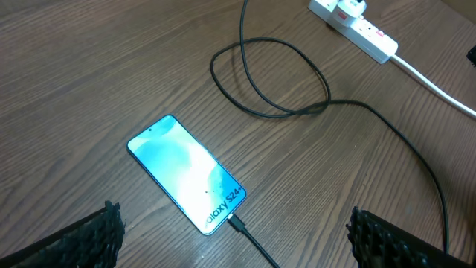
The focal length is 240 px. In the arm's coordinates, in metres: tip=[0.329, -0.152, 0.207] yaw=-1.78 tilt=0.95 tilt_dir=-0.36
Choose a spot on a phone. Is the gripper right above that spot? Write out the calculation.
Phone: at (202, 188)
Going straight down, the gripper lands at: (200, 245)
Error right in the picture ≈ -0.003 m
Error up in the picture ≈ 0.066 m
Picture right, in the arm's axes = (cos(yaw), sin(yaw)) = (cos(-1.78), sin(-1.78)) = (-0.208, -0.978)
Picture up, in the arm's axes = (-sin(yaw), cos(yaw)) = (0.978, -0.208)
Move = error right * picture right + error up * picture up = -0.003 * (-0.208, -0.978) + 0.066 * (0.978, -0.208) = (0.065, -0.011) m
New position = tip + move = (0.329, -0.152) + (0.065, -0.011) = (0.394, -0.163) m
Distance to move = sqrt(0.065^2 + (-0.011)^2) = 0.066 m
Lined up (within 0.02 m)? 0.066 >= 0.02, so no
